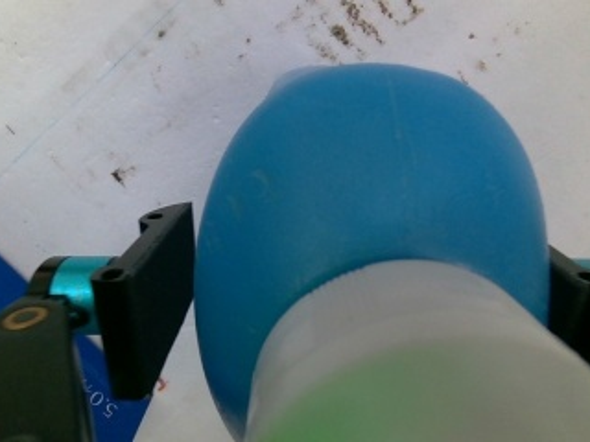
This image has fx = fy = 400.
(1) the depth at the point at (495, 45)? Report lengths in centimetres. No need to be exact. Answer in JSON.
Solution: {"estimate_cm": 20}
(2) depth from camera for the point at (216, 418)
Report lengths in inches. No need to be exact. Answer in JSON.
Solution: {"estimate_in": 10}
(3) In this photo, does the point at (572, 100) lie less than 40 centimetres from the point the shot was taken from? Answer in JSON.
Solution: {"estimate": true}
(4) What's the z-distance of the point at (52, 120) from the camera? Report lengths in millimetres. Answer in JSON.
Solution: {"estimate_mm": 204}
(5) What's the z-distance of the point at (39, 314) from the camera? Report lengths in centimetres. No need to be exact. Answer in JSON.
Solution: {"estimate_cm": 7}
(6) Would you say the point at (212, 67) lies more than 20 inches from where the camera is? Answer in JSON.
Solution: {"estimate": false}
